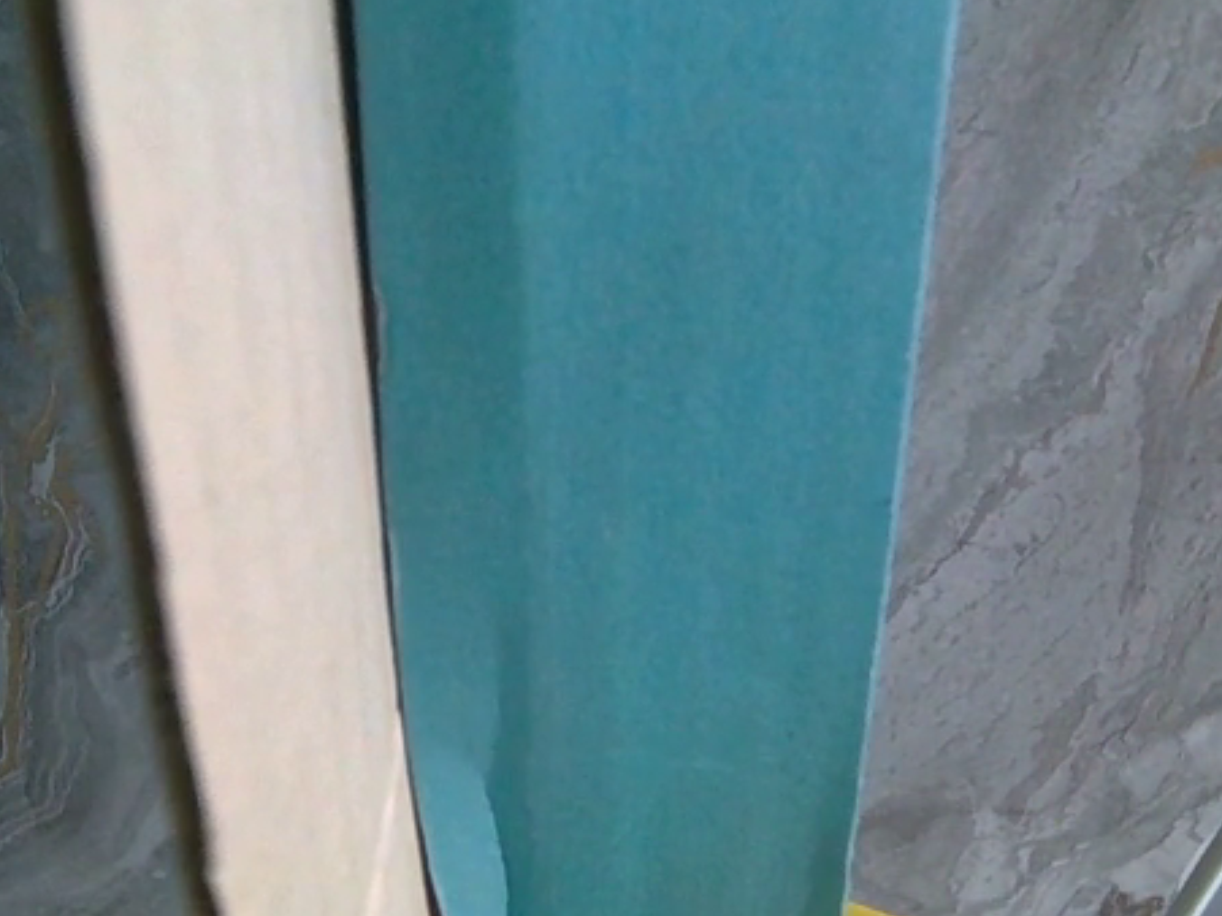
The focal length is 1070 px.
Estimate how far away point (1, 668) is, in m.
0.19
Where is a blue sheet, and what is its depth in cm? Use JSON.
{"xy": [657, 126], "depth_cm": 5.0}
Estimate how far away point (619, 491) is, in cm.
5.6
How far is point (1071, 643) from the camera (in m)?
0.22
